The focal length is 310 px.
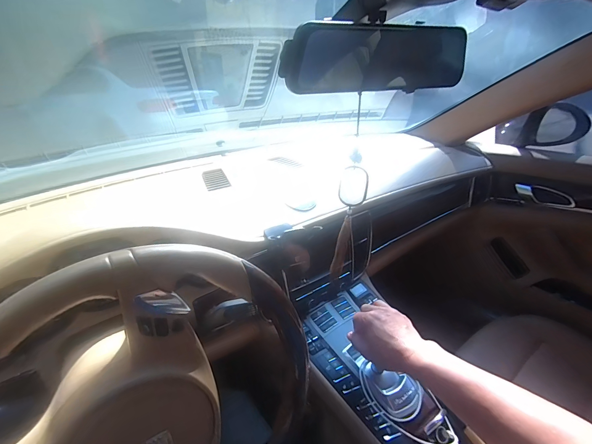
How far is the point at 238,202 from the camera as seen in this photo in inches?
26.76

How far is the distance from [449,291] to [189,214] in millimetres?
1020

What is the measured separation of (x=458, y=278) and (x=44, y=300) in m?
1.241

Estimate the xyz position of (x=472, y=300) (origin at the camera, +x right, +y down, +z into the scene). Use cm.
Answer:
(65.5, 29.0, 113.8)

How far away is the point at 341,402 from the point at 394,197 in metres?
0.747

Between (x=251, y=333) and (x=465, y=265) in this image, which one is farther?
(x=465, y=265)

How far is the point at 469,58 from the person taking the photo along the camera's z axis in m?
0.942

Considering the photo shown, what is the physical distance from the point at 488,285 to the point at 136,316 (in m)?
1.177

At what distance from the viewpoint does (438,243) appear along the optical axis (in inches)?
46.30

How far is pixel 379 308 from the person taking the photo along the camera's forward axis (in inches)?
20.68

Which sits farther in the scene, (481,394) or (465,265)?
(465,265)

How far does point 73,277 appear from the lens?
24.6 centimetres

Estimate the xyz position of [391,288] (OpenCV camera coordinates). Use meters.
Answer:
(0.385, 0.271, 1.237)

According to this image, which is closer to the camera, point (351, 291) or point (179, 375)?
point (179, 375)

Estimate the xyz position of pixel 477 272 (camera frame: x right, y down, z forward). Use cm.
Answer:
(66.2, 18.4, 111.6)

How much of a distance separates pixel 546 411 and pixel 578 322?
808mm

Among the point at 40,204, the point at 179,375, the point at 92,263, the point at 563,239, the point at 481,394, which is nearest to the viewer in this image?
the point at 92,263

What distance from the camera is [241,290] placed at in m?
0.339

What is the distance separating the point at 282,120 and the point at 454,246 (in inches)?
30.56

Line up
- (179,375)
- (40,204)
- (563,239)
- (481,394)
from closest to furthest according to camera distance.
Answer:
(179,375) < (481,394) < (40,204) < (563,239)

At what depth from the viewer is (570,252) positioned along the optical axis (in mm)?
864

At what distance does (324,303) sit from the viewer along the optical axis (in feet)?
2.217

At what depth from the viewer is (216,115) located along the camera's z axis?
2.723ft
